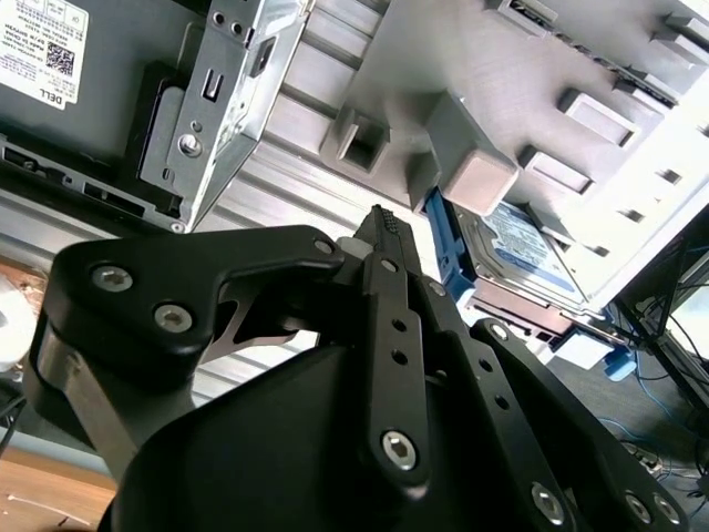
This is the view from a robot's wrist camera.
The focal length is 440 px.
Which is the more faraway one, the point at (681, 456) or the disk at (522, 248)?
the point at (681, 456)
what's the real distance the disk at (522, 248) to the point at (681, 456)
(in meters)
2.064 m
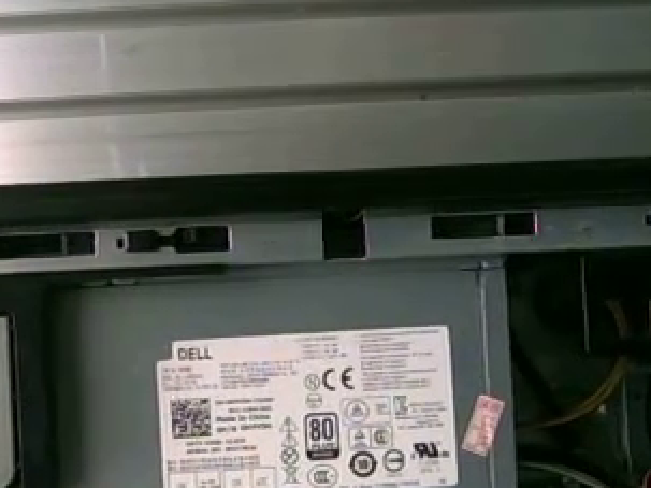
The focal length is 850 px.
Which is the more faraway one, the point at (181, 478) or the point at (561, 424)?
the point at (561, 424)
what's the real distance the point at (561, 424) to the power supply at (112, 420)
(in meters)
0.231 m
